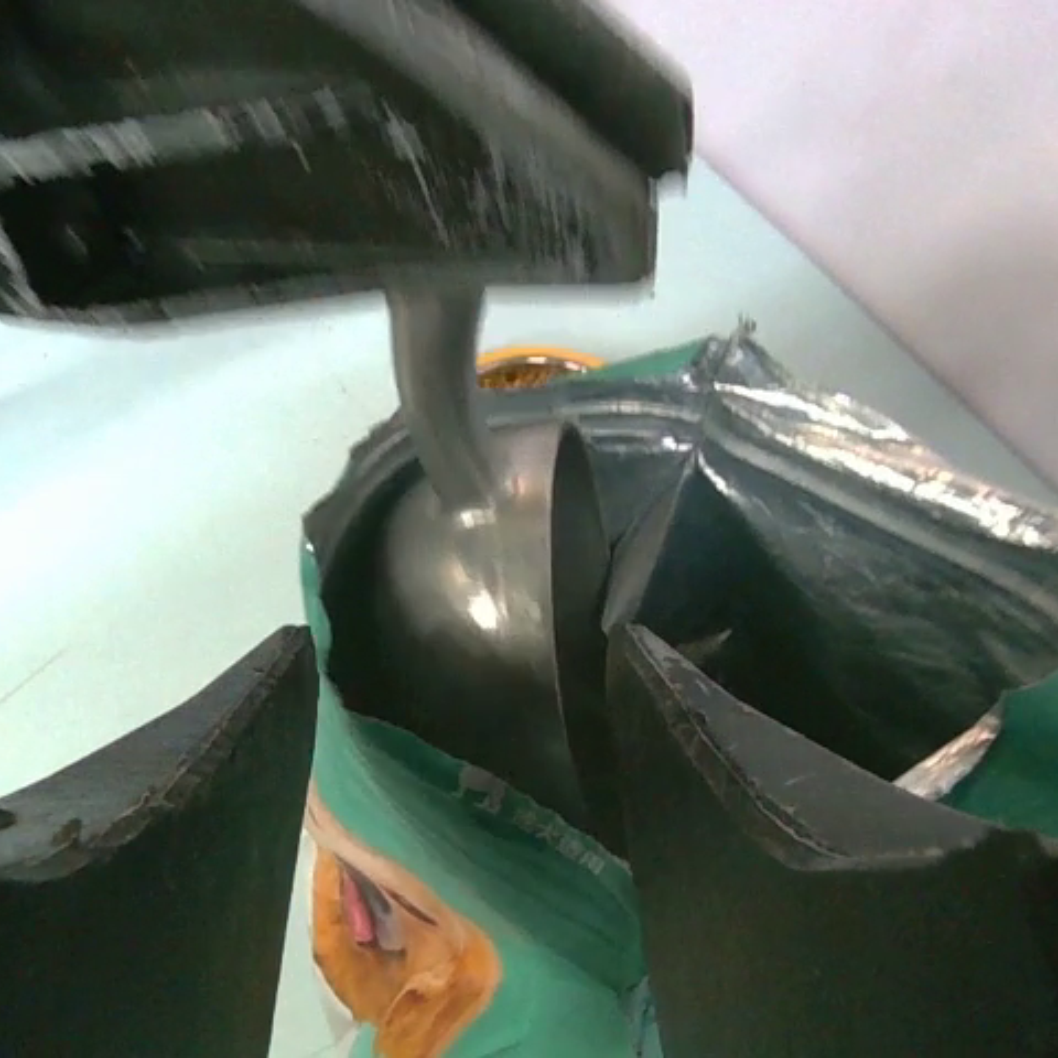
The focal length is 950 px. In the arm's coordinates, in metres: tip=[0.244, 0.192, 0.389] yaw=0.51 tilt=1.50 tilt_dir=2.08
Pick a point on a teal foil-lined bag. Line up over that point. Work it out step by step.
Teal foil-lined bag: pixel (468, 981)
Spot straight below the gripper: (452, 703)
Offset right in the image ≈ 0.009 m
Offset up in the image ≈ -0.033 m
Image right, in the arm's axes = (cos(yaw), sin(yaw)) = (cos(0.51), sin(0.51)) = (0.873, 0.488)
Image up, in the arm's axes = (-sin(yaw), cos(yaw)) = (-0.488, 0.873)
Move = offset right · image right + offset up · image up = 0.009 · (0.873, 0.488) + (-0.033) · (-0.488, 0.873) = (0.024, -0.024) m
Target = tip + move = (0.244, 0.192) + (0.024, -0.024) = (0.268, 0.168) m
Distance to move = √(0.024² + (-0.024)²) = 0.034 m
Lined up before the move (within 0.02 m)? 0.034 ≥ 0.02, so no
